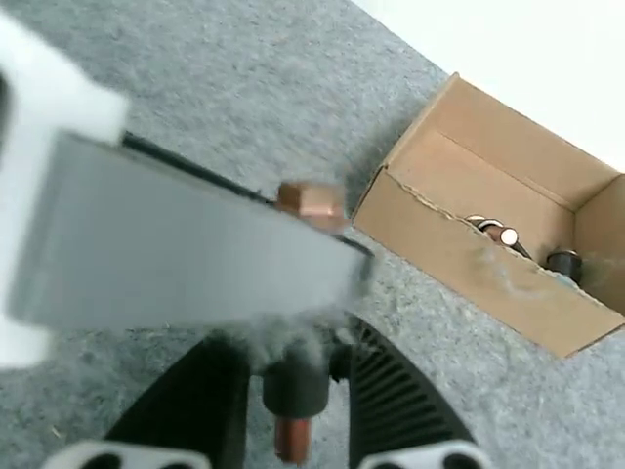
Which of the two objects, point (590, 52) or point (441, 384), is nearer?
point (441, 384)

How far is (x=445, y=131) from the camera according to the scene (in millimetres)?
365

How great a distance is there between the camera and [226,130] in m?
0.290

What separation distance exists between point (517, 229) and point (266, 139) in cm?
19.1

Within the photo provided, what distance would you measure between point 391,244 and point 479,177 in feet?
0.419

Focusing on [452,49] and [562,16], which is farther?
[452,49]

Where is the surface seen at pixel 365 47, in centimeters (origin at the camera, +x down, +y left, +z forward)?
(-18.4, -4.1, 43.2)

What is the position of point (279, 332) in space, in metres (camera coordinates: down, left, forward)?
(0.025, 0.011, 0.111)

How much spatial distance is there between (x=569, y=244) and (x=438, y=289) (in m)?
0.135

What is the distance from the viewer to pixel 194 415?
8.4cm

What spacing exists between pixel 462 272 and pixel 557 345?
69mm

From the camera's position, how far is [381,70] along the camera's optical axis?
0.413 meters

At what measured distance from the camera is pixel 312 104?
342mm

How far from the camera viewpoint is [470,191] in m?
0.333

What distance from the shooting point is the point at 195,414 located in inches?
3.32

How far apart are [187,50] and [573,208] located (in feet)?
1.068

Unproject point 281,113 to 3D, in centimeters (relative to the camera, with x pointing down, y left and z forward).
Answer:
(-8.8, 3.1, 32.1)

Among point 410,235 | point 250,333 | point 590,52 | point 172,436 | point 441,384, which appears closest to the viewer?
point 172,436

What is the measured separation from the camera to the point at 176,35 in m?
0.339

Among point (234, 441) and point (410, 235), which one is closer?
point (234, 441)

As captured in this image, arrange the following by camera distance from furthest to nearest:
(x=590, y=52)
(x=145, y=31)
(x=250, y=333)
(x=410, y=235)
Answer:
(x=590, y=52) > (x=145, y=31) > (x=410, y=235) > (x=250, y=333)

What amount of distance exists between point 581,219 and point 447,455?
323 mm

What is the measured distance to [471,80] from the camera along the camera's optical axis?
0.448m
